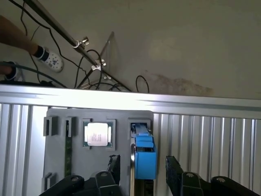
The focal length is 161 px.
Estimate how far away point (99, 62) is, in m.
0.789
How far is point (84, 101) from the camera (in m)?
0.316
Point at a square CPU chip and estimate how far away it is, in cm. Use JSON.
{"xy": [98, 134], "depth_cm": 29.0}
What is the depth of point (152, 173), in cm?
15.1
